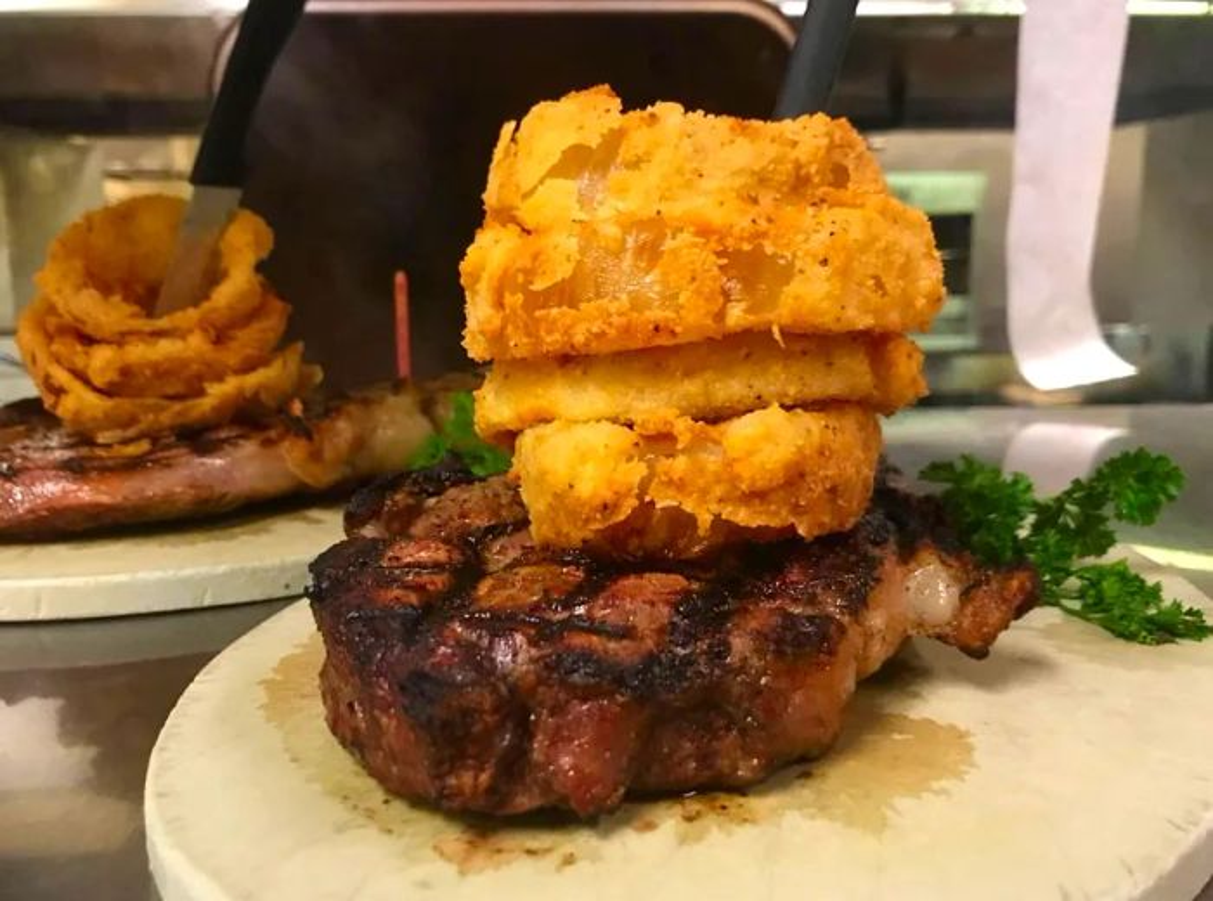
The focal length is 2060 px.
So how far is the onion ring at pixel (702,382) from the thick cut steak at pixel (617,648)? -> Somewhere around 62 mm.
Distance, the breaded onion ring at pixel (687,234) to the parsley sprig at pixel (1075,538)? -> I get 162 mm.
The breaded onion ring at pixel (687,234) — depth? -> The camera is 428 mm from the breaded onion ring at pixel (687,234).
Check which is bigger: the thick cut steak at pixel (617,648) or the onion ring at pixel (702,382). -> bigger is the thick cut steak
What's the biggest dimension of the breaded onion ring at pixel (687,234)? -> My estimate is 96 mm.
